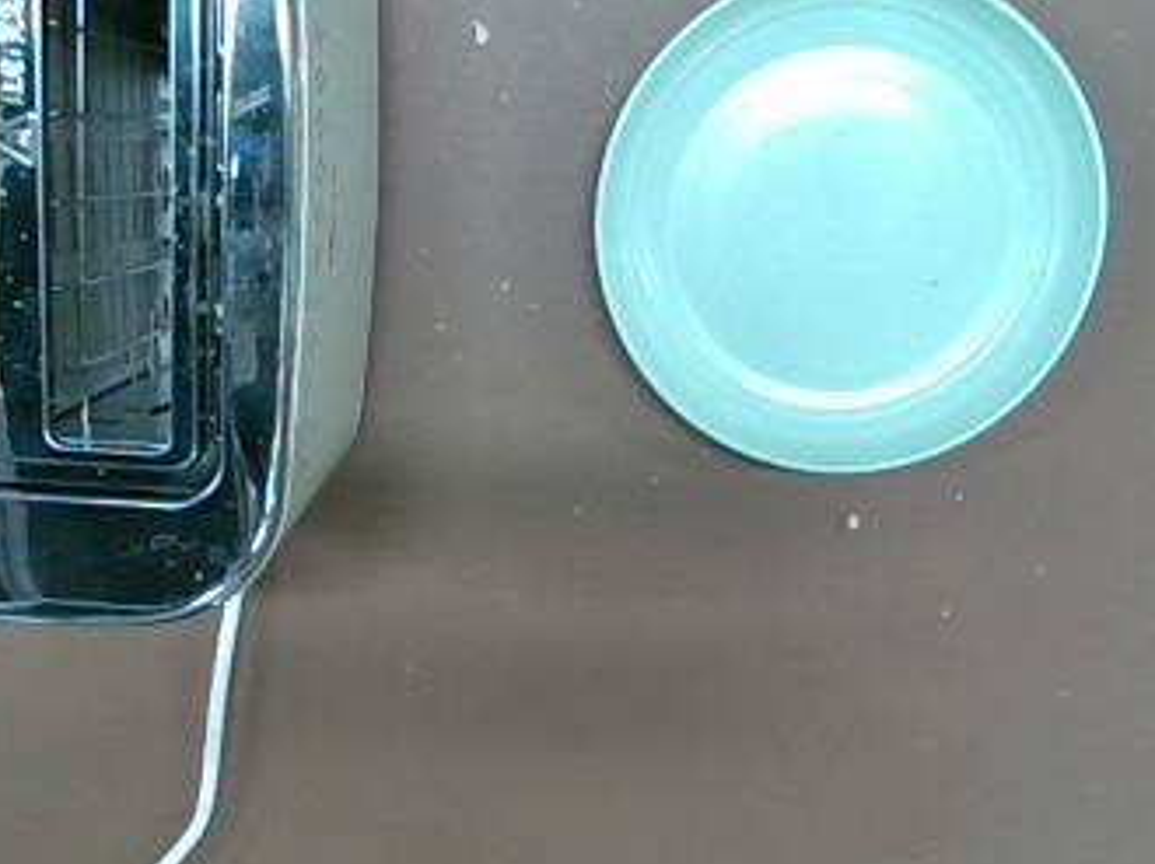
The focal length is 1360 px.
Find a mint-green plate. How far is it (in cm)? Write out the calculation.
Position in the image: (855, 183)
Opposite edges: (666, 400), (1035, 31)
Span in pixels = sqrt((1035 - 666)^2 + (400 - 31)^2) = 522 px
True span: about 19.7 cm
Depth = focal length * true span / span in pixels = 1360 * 19.7 / 522 = 51.3 cm
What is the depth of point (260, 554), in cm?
40.0
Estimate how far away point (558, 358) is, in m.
0.564
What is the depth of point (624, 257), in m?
0.539
